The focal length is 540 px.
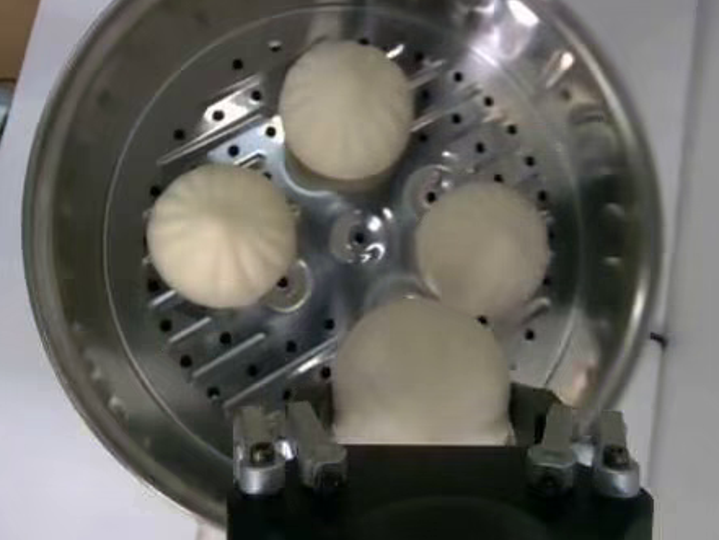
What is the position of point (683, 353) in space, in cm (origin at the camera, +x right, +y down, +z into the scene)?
(29.1, 7.4, 46.3)

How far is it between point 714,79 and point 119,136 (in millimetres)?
521

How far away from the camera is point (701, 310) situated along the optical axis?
45.0cm

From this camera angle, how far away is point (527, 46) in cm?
28.0

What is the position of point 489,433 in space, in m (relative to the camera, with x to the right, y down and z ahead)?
(0.052, 0.065, 0.211)

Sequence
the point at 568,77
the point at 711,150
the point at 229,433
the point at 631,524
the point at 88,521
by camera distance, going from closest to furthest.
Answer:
the point at 631,524, the point at 568,77, the point at 229,433, the point at 88,521, the point at 711,150

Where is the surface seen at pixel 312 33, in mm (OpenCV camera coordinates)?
(-27, -140, 322)

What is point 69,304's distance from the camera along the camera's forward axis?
0.810 ft

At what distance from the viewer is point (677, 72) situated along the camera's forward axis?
51.7cm

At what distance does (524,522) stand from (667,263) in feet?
1.506

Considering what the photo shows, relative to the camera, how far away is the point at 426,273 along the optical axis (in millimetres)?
303

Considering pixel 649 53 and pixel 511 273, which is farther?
pixel 649 53

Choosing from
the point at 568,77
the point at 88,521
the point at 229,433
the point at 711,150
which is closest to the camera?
the point at 568,77

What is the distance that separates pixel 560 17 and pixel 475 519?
0.787 ft

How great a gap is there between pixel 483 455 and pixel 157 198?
23.7cm

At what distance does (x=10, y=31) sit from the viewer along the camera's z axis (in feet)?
4.095

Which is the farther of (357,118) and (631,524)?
(357,118)

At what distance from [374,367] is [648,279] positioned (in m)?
0.149

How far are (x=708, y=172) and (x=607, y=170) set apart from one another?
27.9 cm

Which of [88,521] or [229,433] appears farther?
[88,521]

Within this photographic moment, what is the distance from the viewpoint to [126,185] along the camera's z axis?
12.18 inches

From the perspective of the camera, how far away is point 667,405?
0.469 m

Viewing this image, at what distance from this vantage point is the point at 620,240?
0.276 m
